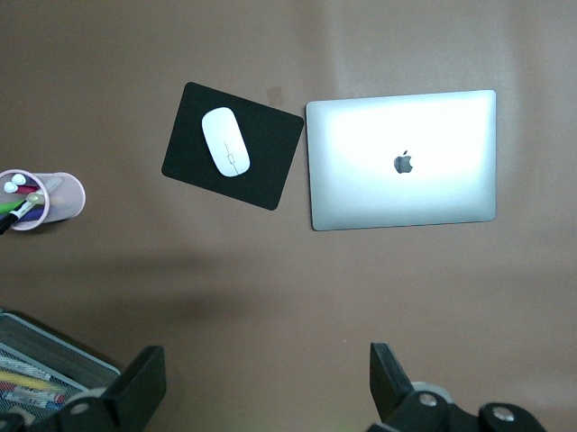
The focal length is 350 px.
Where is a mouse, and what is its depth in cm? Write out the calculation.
Location: (221, 130)
Edge pixels: (213, 109), (236, 174)
Apparent size = √((236 − 213)² + (174 − 109)²) = 69 px
Actual size ≈ 11.2 cm
Distance from the camera = focal length × actual size / apparent size = 350 × 11.2 / 69 = 56.8 cm
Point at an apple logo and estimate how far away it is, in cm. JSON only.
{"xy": [401, 161], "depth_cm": 57.0}
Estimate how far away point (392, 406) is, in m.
0.115
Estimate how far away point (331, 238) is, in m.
0.597
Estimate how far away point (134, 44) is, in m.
0.572
